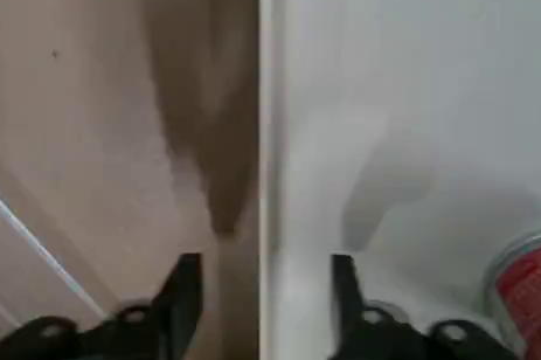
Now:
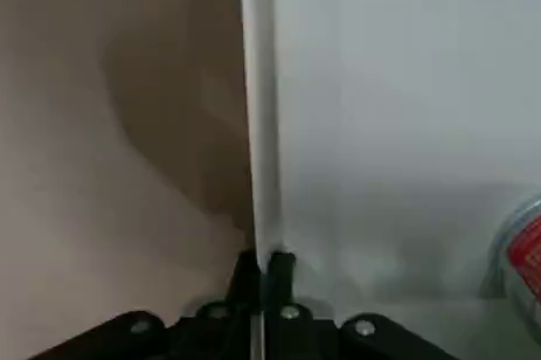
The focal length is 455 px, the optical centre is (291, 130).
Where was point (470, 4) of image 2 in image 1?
out of view
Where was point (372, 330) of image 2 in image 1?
on the gripper
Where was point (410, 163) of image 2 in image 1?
out of view
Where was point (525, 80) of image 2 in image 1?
out of view
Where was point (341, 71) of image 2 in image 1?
out of view
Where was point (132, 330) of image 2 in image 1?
on the gripper
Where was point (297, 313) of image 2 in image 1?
on the gripper
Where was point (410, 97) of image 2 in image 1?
out of view
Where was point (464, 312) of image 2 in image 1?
out of view
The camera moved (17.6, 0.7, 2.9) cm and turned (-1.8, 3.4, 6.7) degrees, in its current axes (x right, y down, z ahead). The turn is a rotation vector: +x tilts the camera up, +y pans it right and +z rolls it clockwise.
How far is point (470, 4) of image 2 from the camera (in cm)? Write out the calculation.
Match in image 1: out of view, so can't triangulate
Depth ~ 13.2 cm
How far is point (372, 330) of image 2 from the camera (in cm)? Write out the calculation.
Match in image 1: it moves with the camera, so can't triangulate
Depth ~ 10.1 cm
